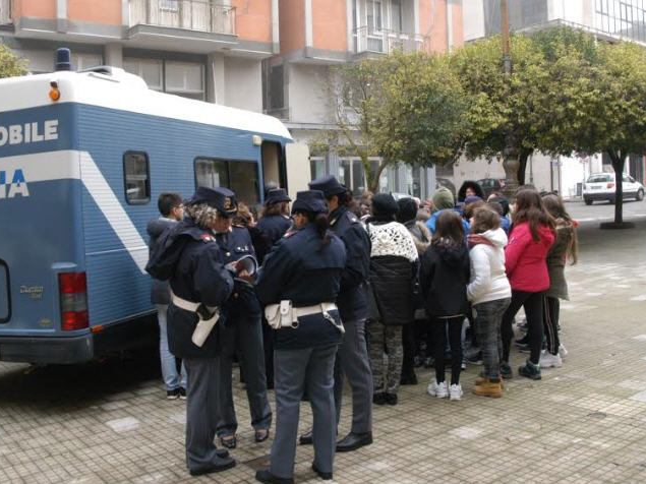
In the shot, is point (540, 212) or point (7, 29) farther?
point (7, 29)

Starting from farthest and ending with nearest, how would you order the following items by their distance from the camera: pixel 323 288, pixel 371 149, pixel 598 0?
pixel 598 0, pixel 371 149, pixel 323 288

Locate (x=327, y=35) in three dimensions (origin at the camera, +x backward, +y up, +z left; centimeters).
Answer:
(-2609, 750, -15)

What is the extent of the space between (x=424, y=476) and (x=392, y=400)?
161 centimetres

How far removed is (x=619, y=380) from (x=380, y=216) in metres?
2.79

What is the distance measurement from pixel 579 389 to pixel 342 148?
16.0m

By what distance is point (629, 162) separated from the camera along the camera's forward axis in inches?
2072

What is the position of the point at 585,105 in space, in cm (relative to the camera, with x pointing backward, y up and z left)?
(-1783, 339, -651)

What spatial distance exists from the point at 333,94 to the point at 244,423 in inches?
821

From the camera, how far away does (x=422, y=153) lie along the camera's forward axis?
735 inches

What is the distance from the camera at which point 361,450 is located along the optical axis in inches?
203

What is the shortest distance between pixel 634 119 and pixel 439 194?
1309 centimetres

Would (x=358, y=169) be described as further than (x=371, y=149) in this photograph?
Yes

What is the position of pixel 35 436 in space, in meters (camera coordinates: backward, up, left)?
(-5.70, -1.54, 2.27)

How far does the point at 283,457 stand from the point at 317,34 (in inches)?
911

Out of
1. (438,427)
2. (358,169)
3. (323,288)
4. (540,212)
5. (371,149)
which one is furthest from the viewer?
(358,169)

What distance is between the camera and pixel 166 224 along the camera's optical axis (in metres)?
6.17

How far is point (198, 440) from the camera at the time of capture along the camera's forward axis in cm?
472

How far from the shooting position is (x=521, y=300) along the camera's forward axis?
6.73m

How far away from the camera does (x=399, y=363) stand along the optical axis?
20.4ft

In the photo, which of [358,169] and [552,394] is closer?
[552,394]

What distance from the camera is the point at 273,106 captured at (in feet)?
87.8

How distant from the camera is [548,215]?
21.8 ft
